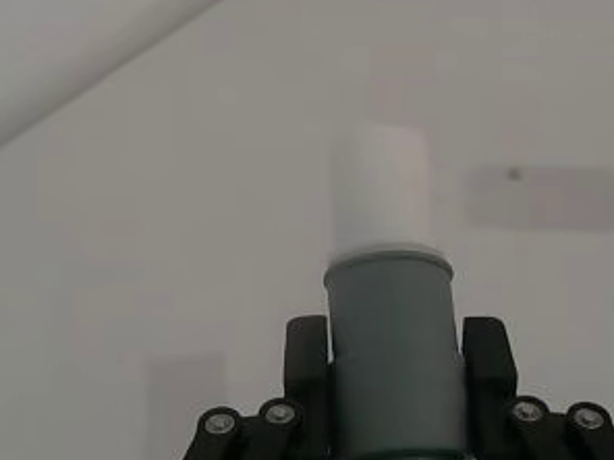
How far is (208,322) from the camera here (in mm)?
227

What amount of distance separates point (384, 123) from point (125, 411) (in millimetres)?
125

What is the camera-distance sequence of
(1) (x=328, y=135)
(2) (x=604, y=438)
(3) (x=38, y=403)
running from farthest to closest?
1. (1) (x=328, y=135)
2. (3) (x=38, y=403)
3. (2) (x=604, y=438)

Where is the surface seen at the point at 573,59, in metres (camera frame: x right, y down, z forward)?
(0.096, -0.062, 0.290)

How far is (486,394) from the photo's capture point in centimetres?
14.1

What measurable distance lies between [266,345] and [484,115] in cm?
11.2

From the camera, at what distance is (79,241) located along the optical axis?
244mm

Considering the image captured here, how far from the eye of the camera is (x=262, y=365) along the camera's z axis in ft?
0.716

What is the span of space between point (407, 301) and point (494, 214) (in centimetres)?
11.3

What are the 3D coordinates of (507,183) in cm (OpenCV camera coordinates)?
(6.4, -1.5, 25.6)

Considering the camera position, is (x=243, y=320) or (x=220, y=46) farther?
(x=220, y=46)

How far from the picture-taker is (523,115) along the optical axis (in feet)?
0.899

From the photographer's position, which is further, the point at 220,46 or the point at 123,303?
the point at 220,46

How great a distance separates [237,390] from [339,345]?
76mm

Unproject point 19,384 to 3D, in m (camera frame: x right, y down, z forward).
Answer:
(-0.074, 0.040, 0.216)

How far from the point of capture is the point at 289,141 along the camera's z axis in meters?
0.267

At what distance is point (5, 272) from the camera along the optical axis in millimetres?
238

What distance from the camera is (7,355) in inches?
8.72

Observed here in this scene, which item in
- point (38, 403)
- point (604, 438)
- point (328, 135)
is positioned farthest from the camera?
point (328, 135)

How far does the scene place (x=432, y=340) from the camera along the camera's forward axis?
142 mm

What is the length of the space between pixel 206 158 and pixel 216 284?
0.158 feet

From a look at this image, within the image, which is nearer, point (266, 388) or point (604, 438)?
point (604, 438)

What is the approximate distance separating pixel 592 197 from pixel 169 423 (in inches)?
5.69
